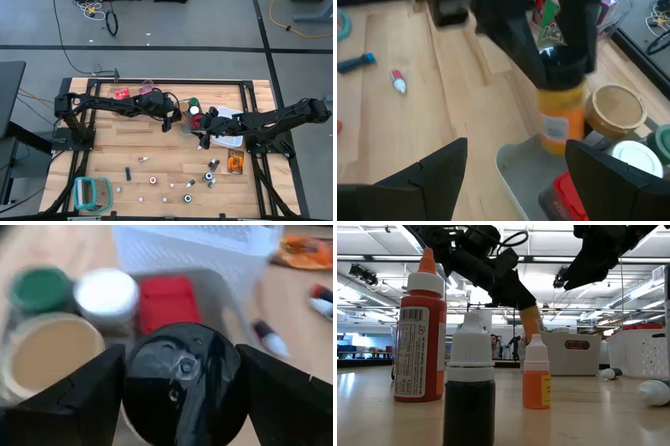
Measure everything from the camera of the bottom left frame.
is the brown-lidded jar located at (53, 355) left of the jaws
yes

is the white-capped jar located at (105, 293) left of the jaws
yes

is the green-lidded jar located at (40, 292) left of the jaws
yes

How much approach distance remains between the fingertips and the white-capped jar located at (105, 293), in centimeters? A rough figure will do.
approx. 9 centimeters

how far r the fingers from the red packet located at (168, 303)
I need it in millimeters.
approx. 112 millimeters

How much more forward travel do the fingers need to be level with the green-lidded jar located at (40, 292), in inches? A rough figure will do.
approx. 3 inches

